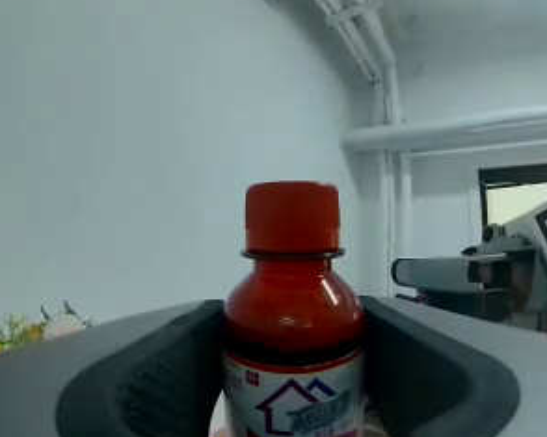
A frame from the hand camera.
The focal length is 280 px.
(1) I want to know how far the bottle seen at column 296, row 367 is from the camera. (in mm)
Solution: 96 mm
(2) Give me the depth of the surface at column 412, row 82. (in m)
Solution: 2.234 m
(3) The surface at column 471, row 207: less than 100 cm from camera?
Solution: no
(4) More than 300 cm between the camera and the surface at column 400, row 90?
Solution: no
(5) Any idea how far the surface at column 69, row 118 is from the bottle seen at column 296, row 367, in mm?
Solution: 912 mm
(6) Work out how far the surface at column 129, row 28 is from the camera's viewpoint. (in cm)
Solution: 79.4 cm
